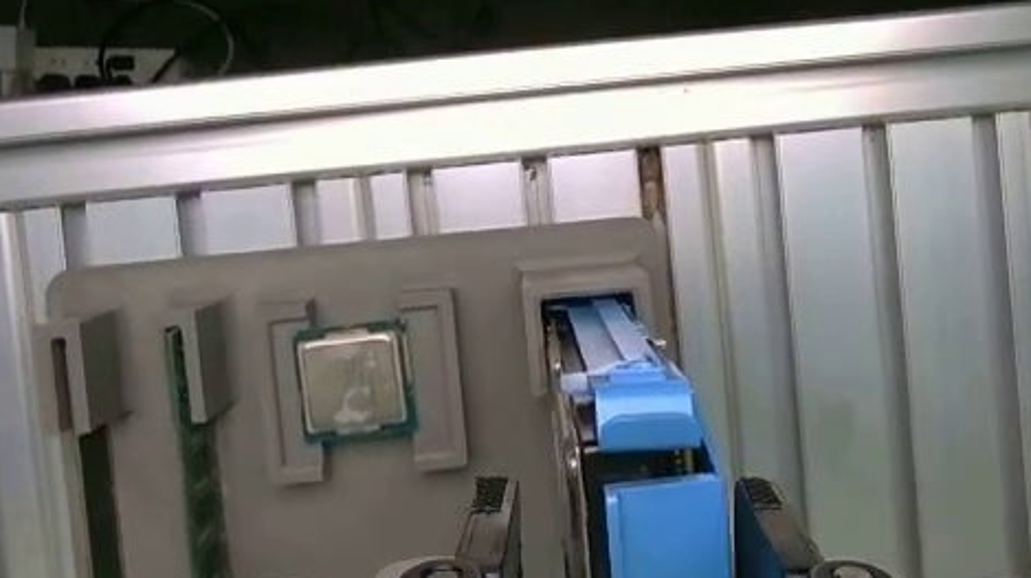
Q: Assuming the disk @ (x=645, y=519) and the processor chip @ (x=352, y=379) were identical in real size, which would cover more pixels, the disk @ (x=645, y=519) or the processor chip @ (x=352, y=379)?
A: The disk
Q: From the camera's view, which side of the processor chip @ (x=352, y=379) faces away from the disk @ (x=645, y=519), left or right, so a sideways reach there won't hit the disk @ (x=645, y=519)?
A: Left
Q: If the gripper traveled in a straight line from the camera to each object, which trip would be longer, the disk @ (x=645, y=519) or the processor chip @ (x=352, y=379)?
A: The processor chip
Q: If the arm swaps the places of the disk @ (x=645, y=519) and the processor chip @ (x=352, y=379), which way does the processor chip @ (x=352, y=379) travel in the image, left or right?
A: Right
